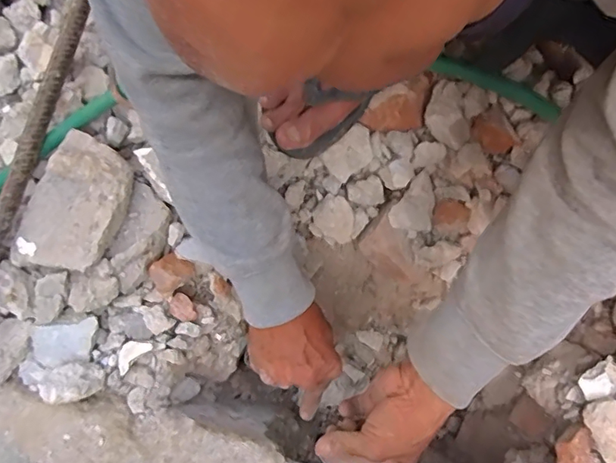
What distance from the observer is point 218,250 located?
1.444ft

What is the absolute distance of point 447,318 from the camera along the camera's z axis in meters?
0.444

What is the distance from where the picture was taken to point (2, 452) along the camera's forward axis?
470mm

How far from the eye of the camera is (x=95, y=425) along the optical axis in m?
0.482

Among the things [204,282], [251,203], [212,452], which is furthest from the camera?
[204,282]

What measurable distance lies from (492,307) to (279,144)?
0.894 ft

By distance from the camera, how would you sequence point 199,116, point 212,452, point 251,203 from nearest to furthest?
point 199,116 → point 251,203 → point 212,452

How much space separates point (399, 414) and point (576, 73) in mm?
410

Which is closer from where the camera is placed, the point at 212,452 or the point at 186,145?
the point at 186,145

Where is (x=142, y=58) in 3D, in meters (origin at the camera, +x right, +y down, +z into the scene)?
(-0.112, -0.116, 0.331)

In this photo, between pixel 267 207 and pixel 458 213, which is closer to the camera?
pixel 267 207

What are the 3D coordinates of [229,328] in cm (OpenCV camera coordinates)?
(-9.6, 11.7, 58.4)

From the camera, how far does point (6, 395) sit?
48.5 cm

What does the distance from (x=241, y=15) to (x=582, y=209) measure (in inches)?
11.20

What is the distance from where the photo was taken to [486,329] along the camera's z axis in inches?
15.72

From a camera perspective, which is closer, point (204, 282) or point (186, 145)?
point (186, 145)

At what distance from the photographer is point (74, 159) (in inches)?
19.80

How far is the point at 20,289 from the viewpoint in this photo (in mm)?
499

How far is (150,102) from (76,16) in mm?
267

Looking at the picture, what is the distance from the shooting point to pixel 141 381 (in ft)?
1.687

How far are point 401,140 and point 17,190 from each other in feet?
1.404

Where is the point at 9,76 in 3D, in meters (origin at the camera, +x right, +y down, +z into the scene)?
(-0.351, -0.181, 0.565)

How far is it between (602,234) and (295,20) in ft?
0.902
